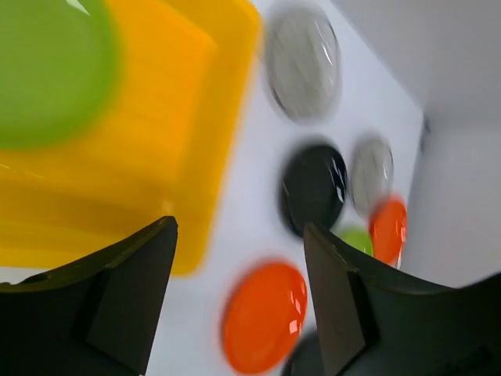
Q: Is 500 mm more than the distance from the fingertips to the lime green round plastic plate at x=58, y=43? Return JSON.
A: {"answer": true}
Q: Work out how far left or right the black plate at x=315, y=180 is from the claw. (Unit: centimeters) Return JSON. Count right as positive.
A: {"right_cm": 10.0}
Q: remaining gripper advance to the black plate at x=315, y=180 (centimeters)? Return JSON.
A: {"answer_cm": 21.7}
